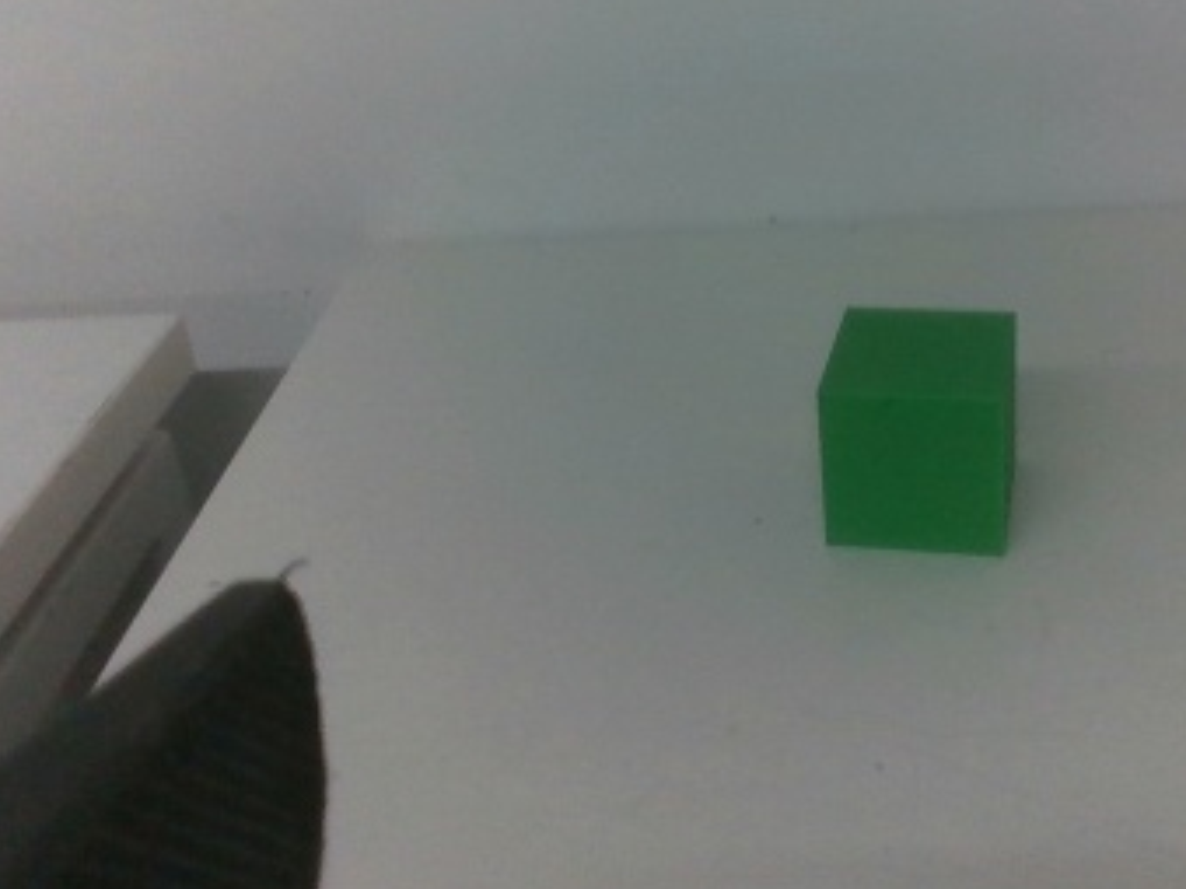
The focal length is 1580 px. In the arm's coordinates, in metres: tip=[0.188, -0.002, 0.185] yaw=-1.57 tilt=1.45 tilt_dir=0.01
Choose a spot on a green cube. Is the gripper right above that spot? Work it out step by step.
Green cube: pixel (921, 425)
Spot straight below the gripper: below the picture
Error right in the picture ≈ 0.038 m
Error up in the picture ≈ 0.270 m
Picture right, in the arm's axes = (cos(yaw), sin(yaw)) = (cos(-1.57), sin(-1.57)) = (0.001, -1.000)
Picture up, in the arm's axes = (-sin(yaw), cos(yaw)) = (1.000, 0.001)
Move = error right × picture right + error up × picture up = 0.038 × (0.001, -1.000) + 0.270 × (1.000, 0.001) = (0.270, -0.038) m
New position = tip + move = (0.188, -0.002) + (0.270, -0.038) = (0.458, -0.040) m
Length of the move = √(0.270² + (-0.038)²) = 0.273 m
Lined up (within 0.02 m)? 0.273 ≥ 0.02, so no
